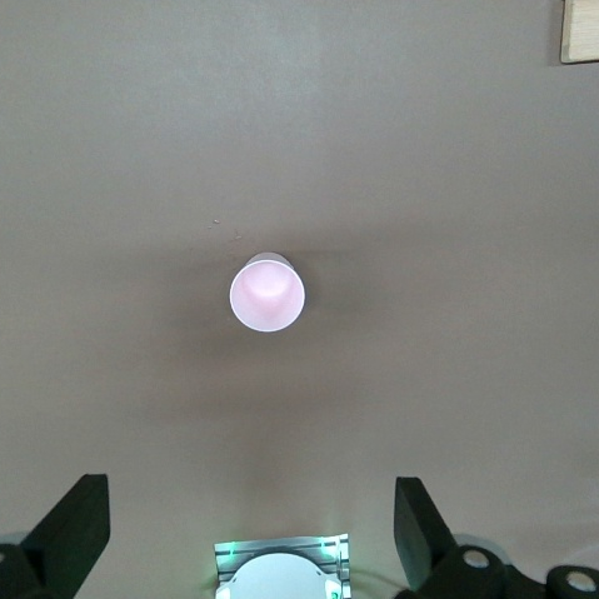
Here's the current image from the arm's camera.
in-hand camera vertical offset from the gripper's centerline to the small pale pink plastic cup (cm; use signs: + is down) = -3.8
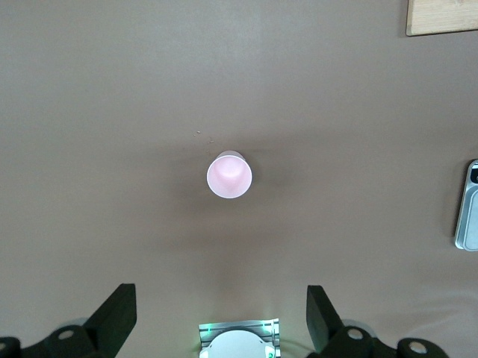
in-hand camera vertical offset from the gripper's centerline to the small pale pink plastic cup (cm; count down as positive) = -4.6
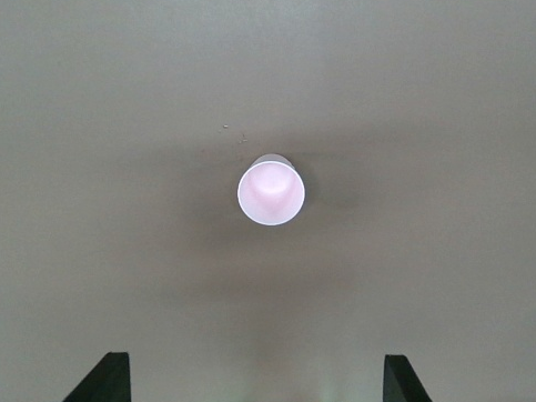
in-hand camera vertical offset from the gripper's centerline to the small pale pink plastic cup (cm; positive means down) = -4.3
